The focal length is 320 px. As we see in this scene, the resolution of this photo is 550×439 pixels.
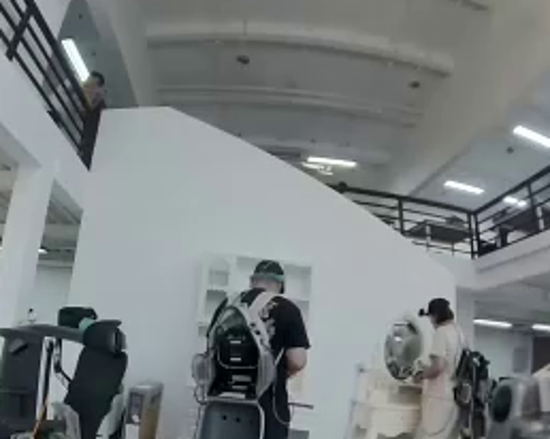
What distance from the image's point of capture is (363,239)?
3.648 m

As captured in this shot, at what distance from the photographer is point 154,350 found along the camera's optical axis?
8.715ft

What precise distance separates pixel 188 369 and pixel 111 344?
167.8cm

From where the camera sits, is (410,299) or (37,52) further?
(410,299)

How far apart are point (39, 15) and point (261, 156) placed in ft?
8.419

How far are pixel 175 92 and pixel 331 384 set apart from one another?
20.520 feet

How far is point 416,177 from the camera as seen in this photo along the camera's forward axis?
27.048 feet

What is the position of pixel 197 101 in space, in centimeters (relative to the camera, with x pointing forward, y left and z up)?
(710.0, 153.6, 263.4)

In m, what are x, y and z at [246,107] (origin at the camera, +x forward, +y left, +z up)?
(7.510, 0.536, 2.498)

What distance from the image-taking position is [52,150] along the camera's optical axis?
236.1 cm

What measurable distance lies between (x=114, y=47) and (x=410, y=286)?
4788mm

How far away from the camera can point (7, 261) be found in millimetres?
1820

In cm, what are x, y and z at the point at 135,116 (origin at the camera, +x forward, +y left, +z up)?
(364.7, 154.1, 130.0)

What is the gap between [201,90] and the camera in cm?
684.8

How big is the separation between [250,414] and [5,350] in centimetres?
141.4

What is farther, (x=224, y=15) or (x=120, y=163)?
(x=224, y=15)

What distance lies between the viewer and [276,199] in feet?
11.619

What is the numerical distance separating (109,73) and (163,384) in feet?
15.204

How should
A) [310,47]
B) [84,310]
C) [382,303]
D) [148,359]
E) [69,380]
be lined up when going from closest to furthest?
[69,380], [84,310], [148,359], [382,303], [310,47]

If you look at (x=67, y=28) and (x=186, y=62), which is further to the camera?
(x=186, y=62)

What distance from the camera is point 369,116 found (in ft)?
25.841

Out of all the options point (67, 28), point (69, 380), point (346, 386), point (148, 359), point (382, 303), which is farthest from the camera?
point (67, 28)

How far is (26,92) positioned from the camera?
191.4 centimetres
